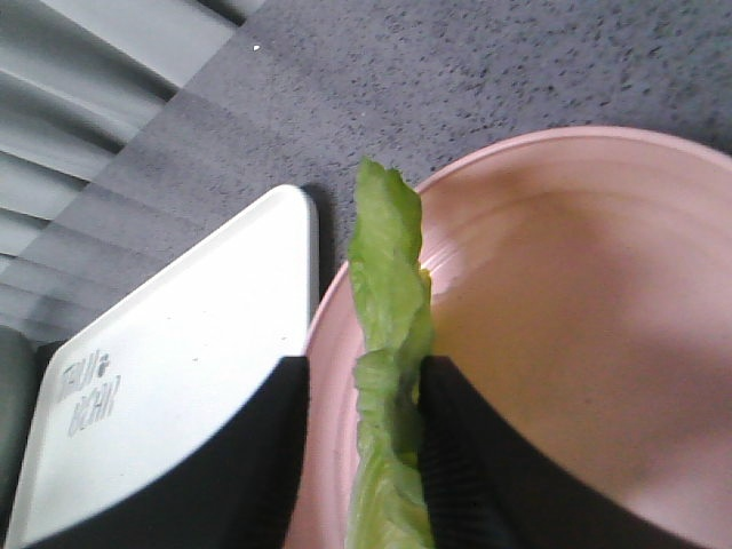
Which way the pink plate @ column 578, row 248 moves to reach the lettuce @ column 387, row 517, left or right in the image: left.
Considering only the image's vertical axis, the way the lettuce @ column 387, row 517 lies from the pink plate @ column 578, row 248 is down.
